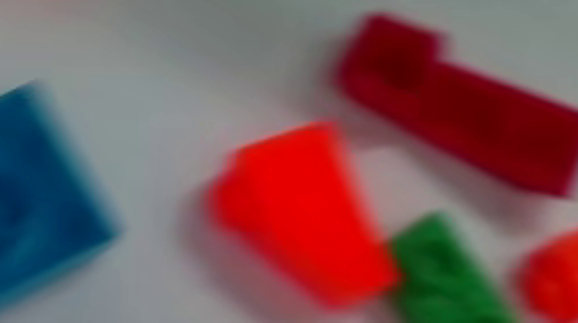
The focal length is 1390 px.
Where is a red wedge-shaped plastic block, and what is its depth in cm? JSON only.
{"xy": [287, 193], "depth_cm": 24.6}
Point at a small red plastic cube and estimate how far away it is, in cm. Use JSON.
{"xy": [572, 280], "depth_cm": 25.3}
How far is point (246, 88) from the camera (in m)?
0.267
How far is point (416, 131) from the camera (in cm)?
26.6
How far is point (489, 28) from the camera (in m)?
0.282
